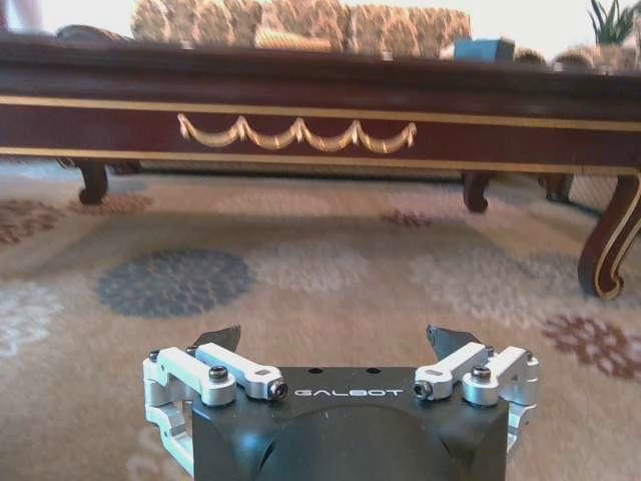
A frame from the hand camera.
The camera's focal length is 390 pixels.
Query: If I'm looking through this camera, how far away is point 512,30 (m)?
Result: Maybe 2.67 m.
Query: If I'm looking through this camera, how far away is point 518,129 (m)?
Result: Maybe 0.79 m.
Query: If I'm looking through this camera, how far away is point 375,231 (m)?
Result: Maybe 1.34 m.
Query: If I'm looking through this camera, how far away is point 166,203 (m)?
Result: Maybe 1.54 m.
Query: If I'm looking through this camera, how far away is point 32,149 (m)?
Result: Maybe 0.75 m.
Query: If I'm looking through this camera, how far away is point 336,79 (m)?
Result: Maybe 0.72 m.
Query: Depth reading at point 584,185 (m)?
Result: Somewhere near 1.66 m.
